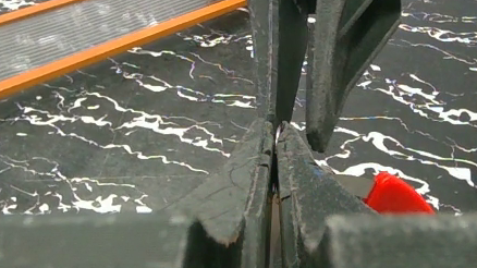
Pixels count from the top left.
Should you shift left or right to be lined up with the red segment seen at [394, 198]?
right
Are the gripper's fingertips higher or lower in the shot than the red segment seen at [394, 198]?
higher
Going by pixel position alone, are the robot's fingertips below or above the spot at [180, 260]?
above
